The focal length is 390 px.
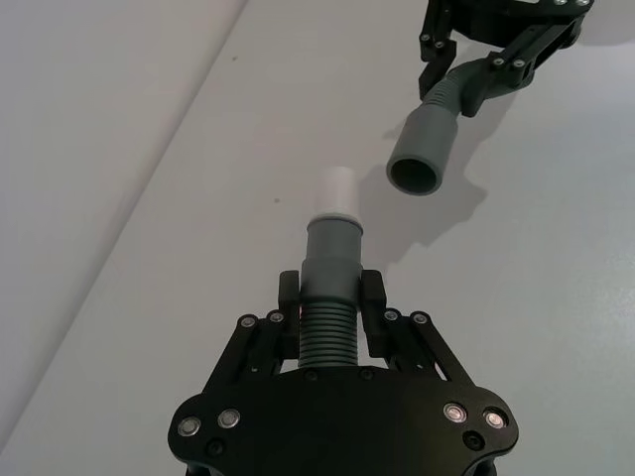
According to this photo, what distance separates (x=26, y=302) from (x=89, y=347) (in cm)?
8.5

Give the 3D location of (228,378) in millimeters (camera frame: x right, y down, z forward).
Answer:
(-27, 43, 120)

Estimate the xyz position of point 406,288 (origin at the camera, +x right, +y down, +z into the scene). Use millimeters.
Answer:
(61, 33, 265)

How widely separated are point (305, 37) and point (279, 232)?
34.4 cm

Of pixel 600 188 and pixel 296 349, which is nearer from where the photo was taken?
pixel 296 349

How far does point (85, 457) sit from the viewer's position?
9.00 inches

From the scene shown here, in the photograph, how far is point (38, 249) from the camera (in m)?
0.330

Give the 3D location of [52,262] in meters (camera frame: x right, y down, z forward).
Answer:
(-0.231, 0.020, 0.338)

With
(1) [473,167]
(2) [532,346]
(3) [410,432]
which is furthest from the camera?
(1) [473,167]

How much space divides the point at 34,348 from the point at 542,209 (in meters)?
0.391

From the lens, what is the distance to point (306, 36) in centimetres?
53.0

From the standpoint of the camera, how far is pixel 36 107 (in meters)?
0.332

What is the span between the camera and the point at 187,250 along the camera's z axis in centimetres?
31.9

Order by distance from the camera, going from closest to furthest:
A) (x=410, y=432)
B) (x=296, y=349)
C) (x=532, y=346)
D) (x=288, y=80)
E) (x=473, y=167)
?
(x=410, y=432)
(x=296, y=349)
(x=532, y=346)
(x=473, y=167)
(x=288, y=80)

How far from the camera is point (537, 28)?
0.198 metres

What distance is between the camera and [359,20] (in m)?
0.526

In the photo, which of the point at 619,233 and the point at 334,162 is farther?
the point at 334,162

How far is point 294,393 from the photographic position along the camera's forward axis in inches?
4.14

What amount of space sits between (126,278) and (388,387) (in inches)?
10.51

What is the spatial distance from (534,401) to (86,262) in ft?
1.176

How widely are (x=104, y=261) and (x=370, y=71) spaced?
0.343 metres

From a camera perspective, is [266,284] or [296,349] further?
[266,284]

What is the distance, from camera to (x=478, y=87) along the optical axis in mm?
200
